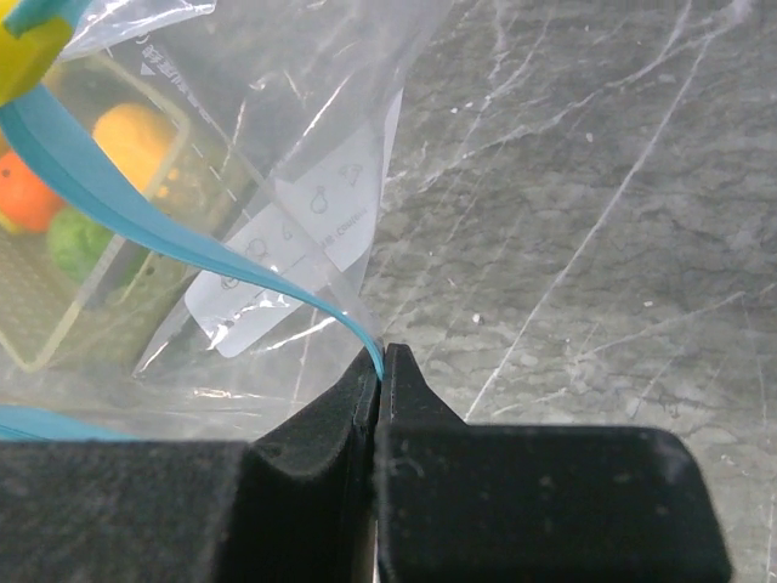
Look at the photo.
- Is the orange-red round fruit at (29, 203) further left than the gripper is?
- yes
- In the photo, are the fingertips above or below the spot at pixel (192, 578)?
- above
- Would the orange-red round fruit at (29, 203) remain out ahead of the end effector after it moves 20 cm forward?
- yes
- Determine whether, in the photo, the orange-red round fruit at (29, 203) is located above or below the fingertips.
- above
